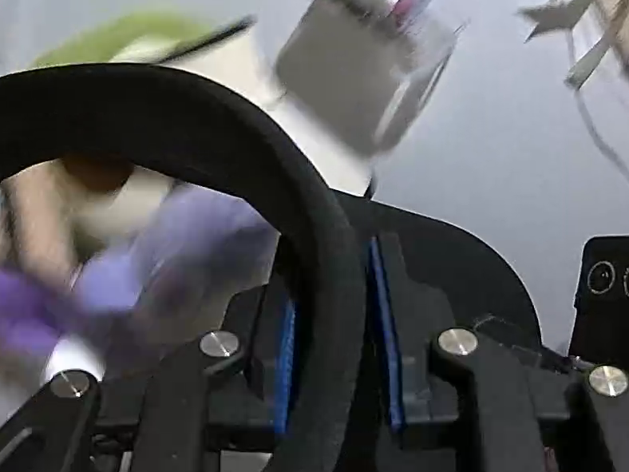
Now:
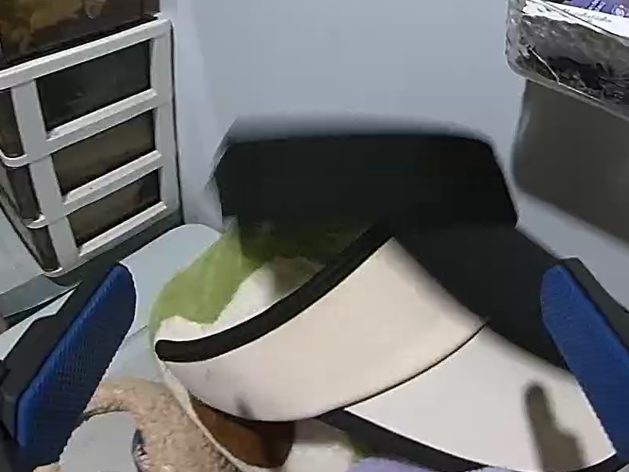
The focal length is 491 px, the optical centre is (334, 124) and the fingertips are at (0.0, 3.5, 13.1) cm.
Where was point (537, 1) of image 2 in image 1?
out of view
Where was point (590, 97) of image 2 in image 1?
[351, 22]
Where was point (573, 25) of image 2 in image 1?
out of view
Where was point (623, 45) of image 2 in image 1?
[382, 3]
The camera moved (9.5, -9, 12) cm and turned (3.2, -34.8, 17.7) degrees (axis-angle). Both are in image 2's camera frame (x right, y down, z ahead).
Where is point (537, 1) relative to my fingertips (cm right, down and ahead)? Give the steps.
Same point in image 1: out of view, so can't triangulate
Depth by eye ≈ 23.2 cm
Right of the camera ≈ 10.5 cm
Down from the camera ≈ -6.3 cm
From the fingertips = (right, down, depth) - fingertips = (10.5, -6.3, 23.2) - (0.0, 3.5, 13.1) = (10.5, -9.8, 10.1) cm
Between the fingers? no
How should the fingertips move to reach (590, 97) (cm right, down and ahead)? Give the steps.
Same point in image 1: (351, 22)
Lens distortion: large, but it has little effect on this depth
With the camera's turn undone = (351, 22) rotated by (-3.2, 34.8, -17.7) degrees = (653, -22)
Shift in y = -22 - 97 = -119 px
Pixels from centre = -22 - 124 = -146 px
Depth = (focal length * move down - pixels from centre * move ahead) / shift = (491 * (-9) - (-146) * 12) / (-119) = (-4419 - (-1752)) / (-119) = -2667 / (-119) = 22.4 cm
Right of the camera ≈ 12.9 cm
Down from the camera ≈ -1.4 cm
From the fingertips = (right, down, depth) - fingertips = (12.9, -1.4, 22.4) - (0.0, 3.5, 13.1) = (12.9, -4.9, 9.3) cm
Between the fingers? no
